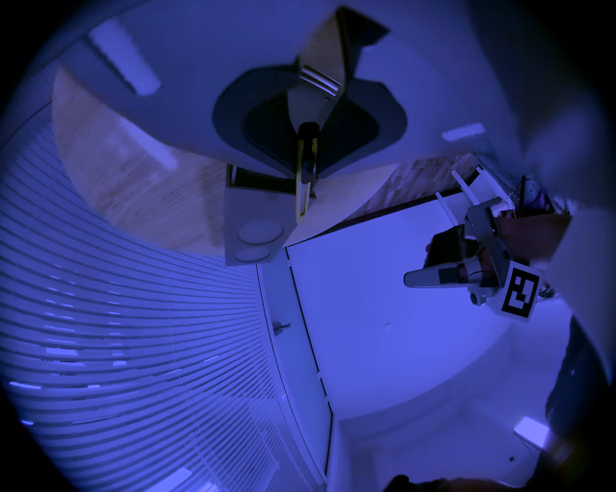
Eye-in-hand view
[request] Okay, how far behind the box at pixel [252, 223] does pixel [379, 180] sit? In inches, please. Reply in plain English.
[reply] I'd say 3.2 inches.
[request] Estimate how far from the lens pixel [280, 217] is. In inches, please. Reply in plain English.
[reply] I'd estimate 8.5 inches.
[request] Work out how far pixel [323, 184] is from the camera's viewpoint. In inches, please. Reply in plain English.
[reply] Roughly 10.6 inches from the viewpoint.
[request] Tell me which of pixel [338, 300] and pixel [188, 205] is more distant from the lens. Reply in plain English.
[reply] Pixel [338, 300] is the farther one.
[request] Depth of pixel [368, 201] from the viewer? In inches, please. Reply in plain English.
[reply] Somewhere near 65.8 inches.
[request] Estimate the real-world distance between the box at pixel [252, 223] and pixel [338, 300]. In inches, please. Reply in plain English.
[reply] About 64.3 inches apart.
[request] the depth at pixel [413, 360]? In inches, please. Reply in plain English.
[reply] 47.6 inches, roughly.
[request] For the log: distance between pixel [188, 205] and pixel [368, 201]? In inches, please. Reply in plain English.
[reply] ~72.3 inches
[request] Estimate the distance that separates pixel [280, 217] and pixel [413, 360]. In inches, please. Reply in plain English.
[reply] Looks like 84.1 inches.
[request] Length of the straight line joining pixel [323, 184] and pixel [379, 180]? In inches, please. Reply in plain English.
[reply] Around 5.4 inches, point to point.
